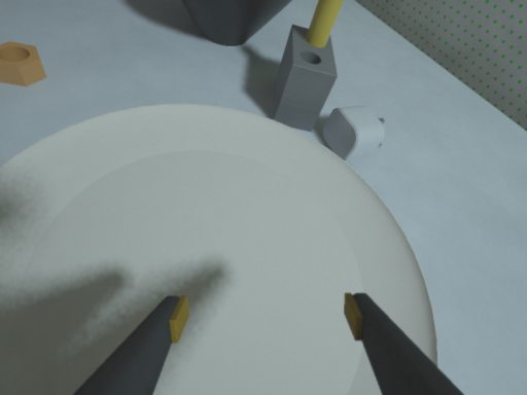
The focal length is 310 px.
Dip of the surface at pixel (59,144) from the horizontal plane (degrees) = 29
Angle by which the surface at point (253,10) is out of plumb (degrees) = 33
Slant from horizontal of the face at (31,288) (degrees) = 0
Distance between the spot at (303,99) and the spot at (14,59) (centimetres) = 24.3
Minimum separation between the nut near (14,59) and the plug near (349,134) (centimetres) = 24.5
